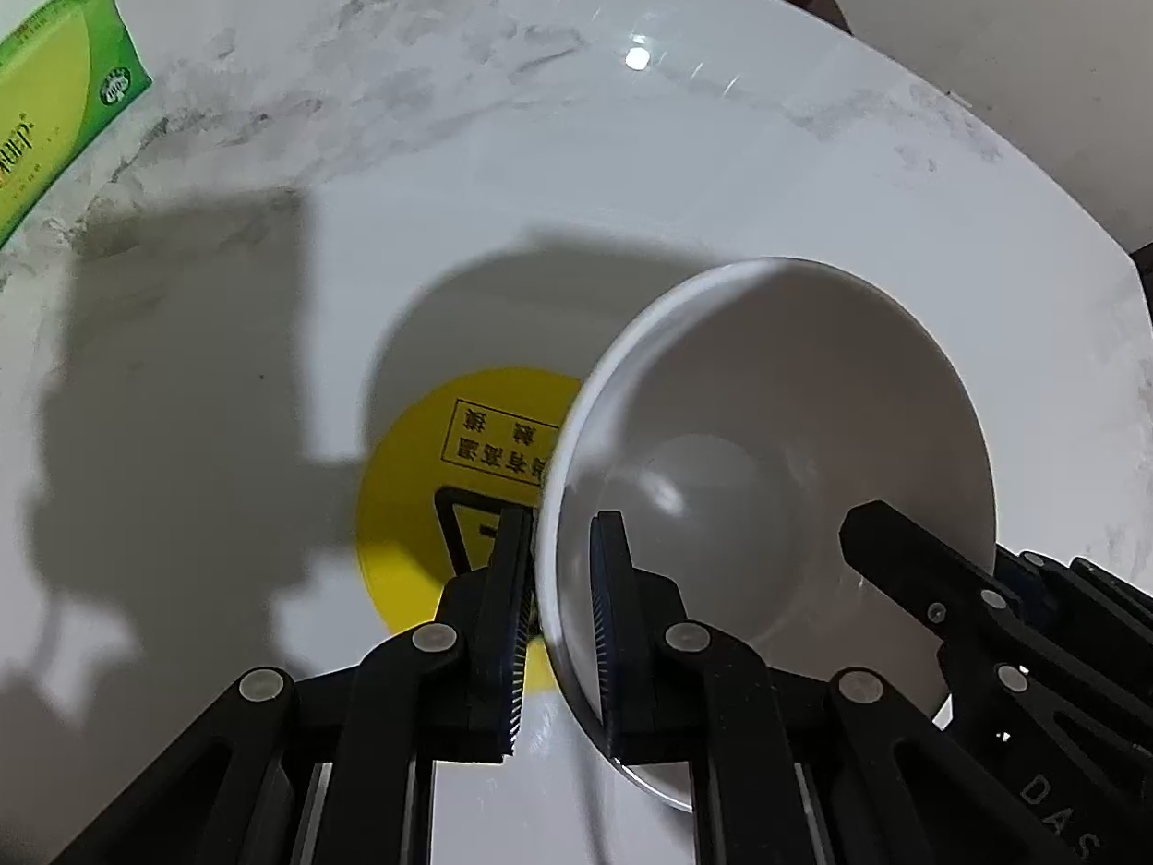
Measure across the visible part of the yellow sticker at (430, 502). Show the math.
True span ≈ 8.3 cm
Endpoints: (363, 578), (547, 372)
Apparent span = √((547 − 363)² + (578 − 372)²) = 276 px
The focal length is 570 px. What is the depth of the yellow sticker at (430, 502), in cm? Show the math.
Distance = focal length × true span / apparent span = 570 × 8.3 / 276 = 17.1 cm
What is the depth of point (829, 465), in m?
0.146
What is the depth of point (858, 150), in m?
0.256
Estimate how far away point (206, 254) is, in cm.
15.8
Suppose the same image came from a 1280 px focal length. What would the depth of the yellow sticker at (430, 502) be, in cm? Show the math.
Distance = focal length × true span / apparent span = 1280 × 8.3 / 276 = 38.5 cm
